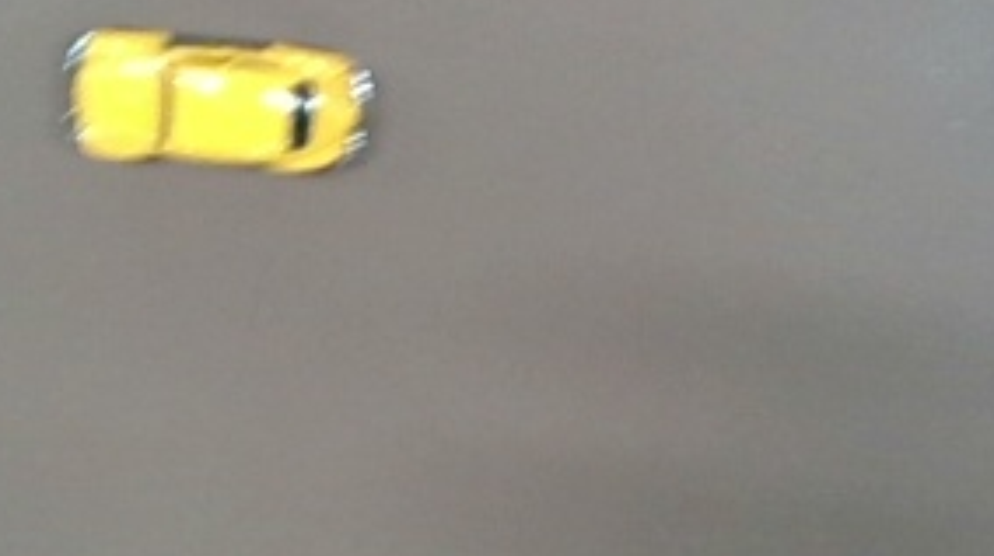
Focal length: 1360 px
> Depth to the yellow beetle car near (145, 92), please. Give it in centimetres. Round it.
50 centimetres.
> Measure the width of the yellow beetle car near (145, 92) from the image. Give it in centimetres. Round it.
5 centimetres.
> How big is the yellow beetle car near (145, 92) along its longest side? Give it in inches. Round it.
4 inches.
